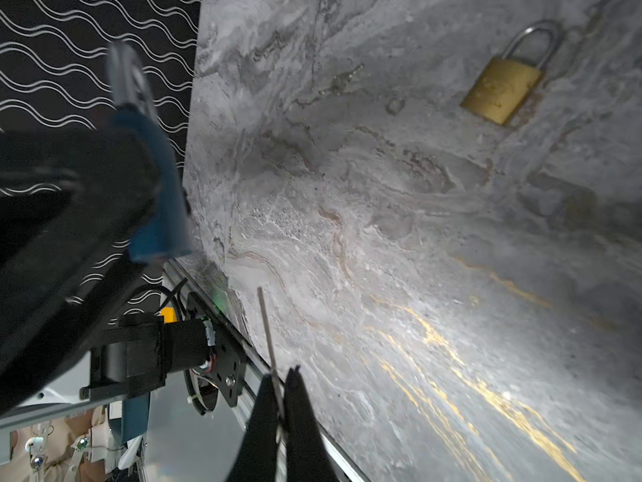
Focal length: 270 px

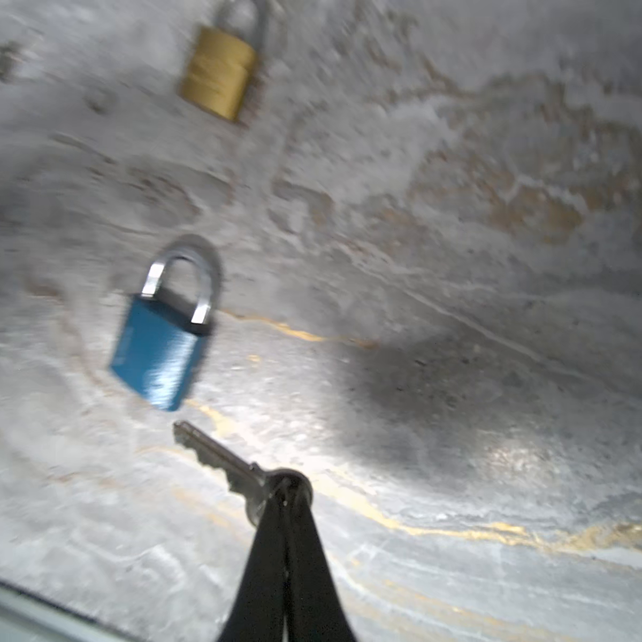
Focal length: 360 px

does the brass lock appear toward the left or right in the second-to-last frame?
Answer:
right
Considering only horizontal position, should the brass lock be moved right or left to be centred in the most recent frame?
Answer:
right
